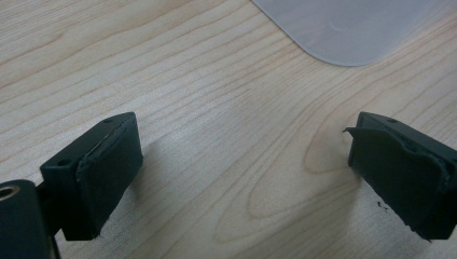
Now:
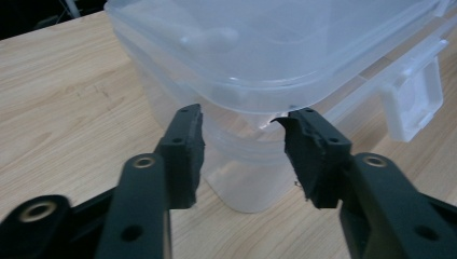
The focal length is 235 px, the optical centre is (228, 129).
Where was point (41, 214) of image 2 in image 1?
on the gripper
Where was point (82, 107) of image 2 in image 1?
out of view
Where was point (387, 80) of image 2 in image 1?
out of view
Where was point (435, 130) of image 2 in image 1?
out of view
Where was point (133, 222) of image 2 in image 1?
on the gripper
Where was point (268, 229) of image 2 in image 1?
[378, 91]
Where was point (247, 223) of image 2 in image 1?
[342, 81]
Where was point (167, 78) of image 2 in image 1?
out of view
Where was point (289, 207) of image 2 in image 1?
[409, 64]
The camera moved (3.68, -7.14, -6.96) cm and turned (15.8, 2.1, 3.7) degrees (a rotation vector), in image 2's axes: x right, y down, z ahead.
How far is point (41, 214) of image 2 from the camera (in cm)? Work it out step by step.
Same point in image 1: it moves with the camera, so can't triangulate
Depth ≈ 5.8 cm
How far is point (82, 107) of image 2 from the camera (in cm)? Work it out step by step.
Same point in image 1: out of view, so can't triangulate
Depth ≈ 27.1 cm
